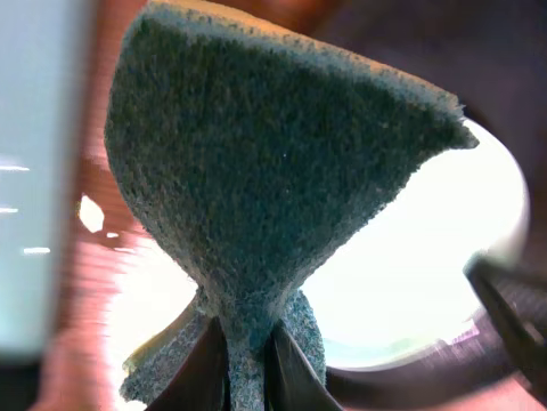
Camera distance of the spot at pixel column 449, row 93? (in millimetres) Roughly 236 millimetres from the viewpoint.
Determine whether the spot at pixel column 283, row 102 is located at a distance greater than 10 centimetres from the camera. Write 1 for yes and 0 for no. 0
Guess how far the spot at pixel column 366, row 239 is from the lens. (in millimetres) Looks like 261 millimetres.
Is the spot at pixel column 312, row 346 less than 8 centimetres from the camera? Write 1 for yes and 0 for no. 0
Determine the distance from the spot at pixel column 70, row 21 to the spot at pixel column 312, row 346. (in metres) I'd say 0.179 metres.
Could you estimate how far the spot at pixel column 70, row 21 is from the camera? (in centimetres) Close to 16.9 centimetres.
